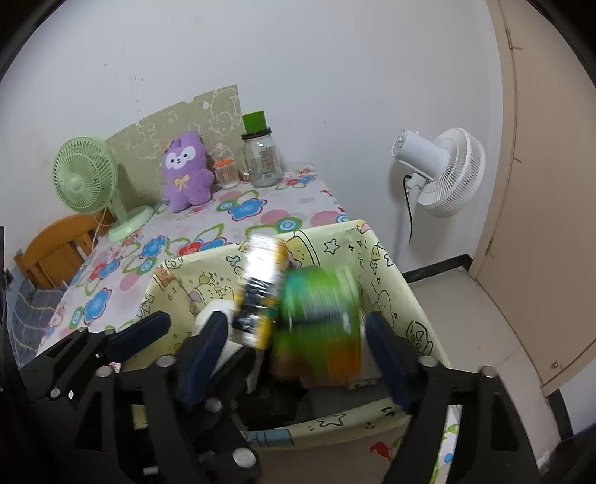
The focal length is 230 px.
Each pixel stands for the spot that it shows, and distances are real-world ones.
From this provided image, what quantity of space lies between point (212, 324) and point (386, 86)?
0.767 metres

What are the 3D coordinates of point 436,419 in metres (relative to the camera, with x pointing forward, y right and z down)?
(0.043, 0.040, 0.047)

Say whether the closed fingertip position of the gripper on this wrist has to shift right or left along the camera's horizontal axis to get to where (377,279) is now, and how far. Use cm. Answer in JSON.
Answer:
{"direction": "right", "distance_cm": 5.7}

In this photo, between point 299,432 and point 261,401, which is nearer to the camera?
point 299,432

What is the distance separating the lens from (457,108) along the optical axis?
1.834 feet

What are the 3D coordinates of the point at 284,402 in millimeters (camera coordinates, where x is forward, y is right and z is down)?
(136, -8, 102)

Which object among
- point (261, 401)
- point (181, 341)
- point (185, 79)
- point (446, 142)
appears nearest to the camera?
point (261, 401)

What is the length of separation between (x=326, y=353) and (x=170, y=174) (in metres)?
0.579

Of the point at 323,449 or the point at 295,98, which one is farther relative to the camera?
the point at 295,98

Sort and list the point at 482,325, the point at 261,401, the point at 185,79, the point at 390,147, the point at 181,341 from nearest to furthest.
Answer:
1. the point at 261,401
2. the point at 181,341
3. the point at 185,79
4. the point at 390,147
5. the point at 482,325

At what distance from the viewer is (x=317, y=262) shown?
0.664 ft

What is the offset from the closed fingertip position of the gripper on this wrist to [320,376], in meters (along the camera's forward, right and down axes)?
(0.001, 0.014, 0.040)

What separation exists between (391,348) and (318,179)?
50.1 centimetres

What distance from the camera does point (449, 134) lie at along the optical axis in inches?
19.49

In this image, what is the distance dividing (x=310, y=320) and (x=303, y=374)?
0.129 feet

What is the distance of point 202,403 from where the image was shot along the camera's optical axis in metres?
0.070

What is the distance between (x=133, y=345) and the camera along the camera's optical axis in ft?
0.365

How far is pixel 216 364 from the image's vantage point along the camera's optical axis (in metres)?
0.089

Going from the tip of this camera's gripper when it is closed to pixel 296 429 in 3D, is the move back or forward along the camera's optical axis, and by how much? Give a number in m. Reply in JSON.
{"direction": "back", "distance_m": 0.052}

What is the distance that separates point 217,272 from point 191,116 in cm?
56.6

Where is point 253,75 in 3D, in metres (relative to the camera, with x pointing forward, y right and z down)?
(0.478, -0.117, -0.490)

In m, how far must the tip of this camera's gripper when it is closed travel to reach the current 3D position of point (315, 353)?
0.023

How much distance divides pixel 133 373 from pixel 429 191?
709 mm

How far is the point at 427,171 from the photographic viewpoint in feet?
1.755

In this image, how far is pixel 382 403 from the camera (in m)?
0.082

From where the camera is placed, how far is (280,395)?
0.138 meters

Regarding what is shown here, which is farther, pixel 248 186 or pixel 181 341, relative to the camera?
pixel 248 186
